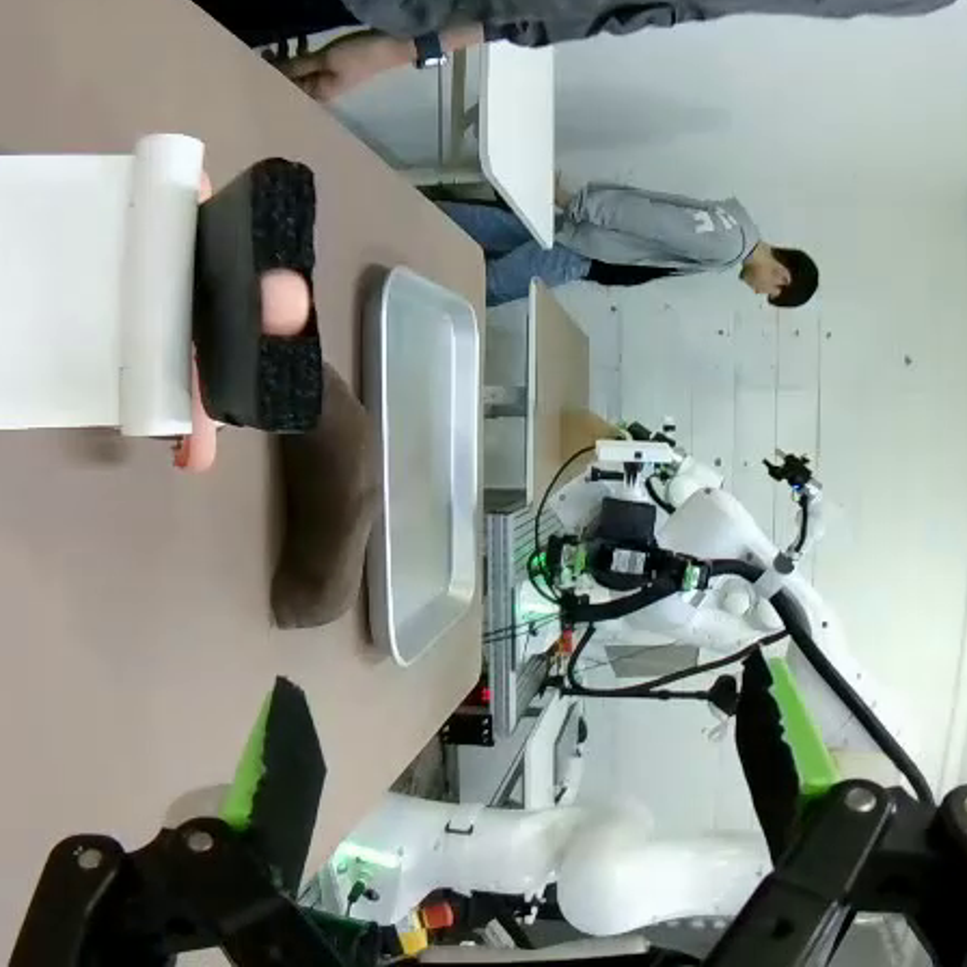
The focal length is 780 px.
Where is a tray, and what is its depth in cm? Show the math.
Pixel: (421, 357)
Edges: (421, 277), (421, 652)
Apparent span = 652 - 277 = 375 px
Actual span: about 36.6 cm
Distance from the camera = focal length * actual span / apparent span = 780 * 36.6 / 375 = 76.1 cm
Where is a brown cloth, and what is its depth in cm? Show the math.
Pixel: (331, 482)
Edges: (284, 495), (379, 498)
Apparent span = sqrt((379 - 284)^2 + (498 - 495)^2) = 95 px
Actual span: about 6.7 cm
Distance from the camera = focal length * actual span / apparent span = 780 * 6.7 / 95 = 55.0 cm
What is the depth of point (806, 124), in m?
2.735
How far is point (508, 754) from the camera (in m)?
2.298
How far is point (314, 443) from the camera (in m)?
0.509
